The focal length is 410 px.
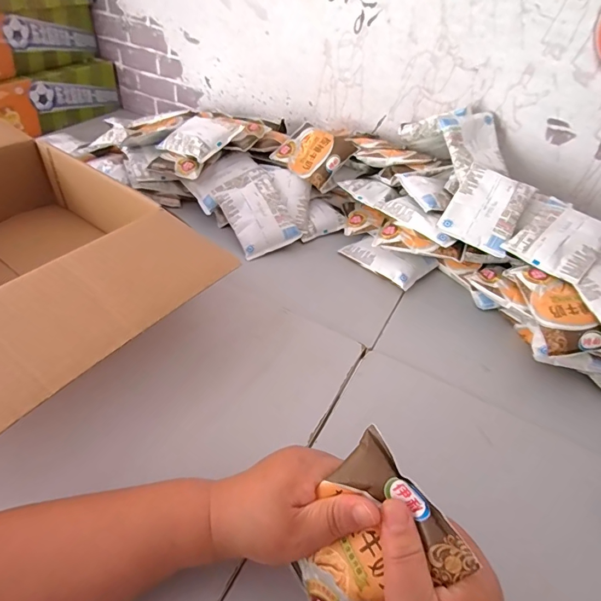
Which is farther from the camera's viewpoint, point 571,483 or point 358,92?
point 358,92

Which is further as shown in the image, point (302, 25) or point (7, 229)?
point (302, 25)

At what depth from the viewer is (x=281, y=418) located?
435mm

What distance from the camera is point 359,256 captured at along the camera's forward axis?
2.106ft

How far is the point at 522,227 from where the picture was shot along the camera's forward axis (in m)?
0.555

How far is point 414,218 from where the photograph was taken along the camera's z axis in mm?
587

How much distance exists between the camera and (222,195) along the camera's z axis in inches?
26.11

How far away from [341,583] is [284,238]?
47.2 centimetres

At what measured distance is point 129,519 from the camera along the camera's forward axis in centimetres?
28.3

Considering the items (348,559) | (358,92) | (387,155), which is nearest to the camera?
(348,559)

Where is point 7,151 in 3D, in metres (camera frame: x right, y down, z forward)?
(-0.417, -0.213, 0.585)

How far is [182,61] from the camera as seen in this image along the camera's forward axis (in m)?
0.862

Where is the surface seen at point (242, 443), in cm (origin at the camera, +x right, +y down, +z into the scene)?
(-5.8, 14.5, 41.5)

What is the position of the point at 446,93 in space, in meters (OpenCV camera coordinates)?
(0.239, -0.337, 0.669)

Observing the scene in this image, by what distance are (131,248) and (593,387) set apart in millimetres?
563

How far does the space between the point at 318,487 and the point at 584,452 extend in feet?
1.058

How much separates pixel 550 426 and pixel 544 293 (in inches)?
6.09

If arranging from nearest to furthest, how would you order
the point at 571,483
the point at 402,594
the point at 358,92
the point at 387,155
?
the point at 402,594 < the point at 571,483 < the point at 387,155 < the point at 358,92

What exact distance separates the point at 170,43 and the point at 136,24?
0.094m

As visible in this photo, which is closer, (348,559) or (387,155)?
(348,559)

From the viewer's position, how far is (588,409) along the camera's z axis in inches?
18.42

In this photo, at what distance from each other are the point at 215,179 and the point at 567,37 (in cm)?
54.3

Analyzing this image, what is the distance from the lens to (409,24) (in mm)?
639
